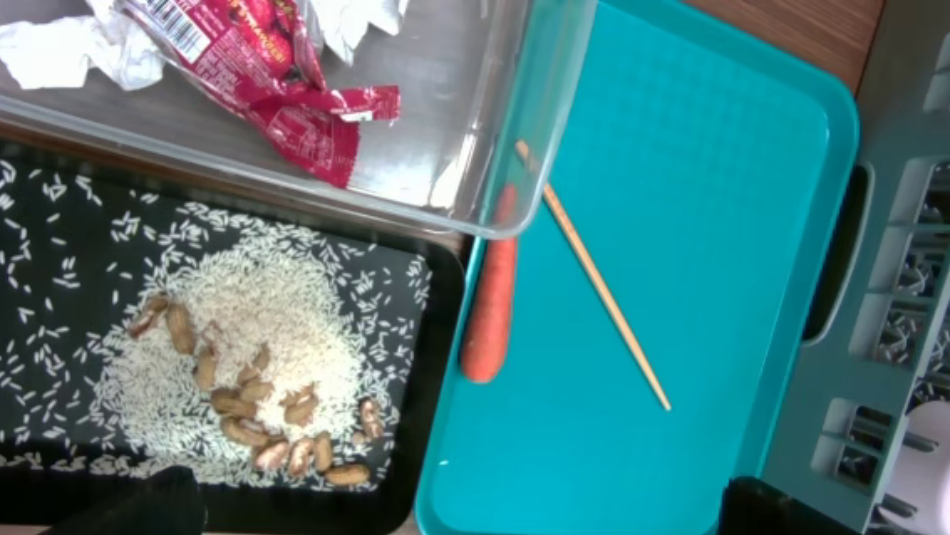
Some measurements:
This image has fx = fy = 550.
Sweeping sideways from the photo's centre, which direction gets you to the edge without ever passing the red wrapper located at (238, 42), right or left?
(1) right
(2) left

(1) right

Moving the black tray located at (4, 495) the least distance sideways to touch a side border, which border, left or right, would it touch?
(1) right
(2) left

(2) left

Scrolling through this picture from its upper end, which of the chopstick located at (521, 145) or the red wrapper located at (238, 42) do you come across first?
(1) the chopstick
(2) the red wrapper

(2) the red wrapper

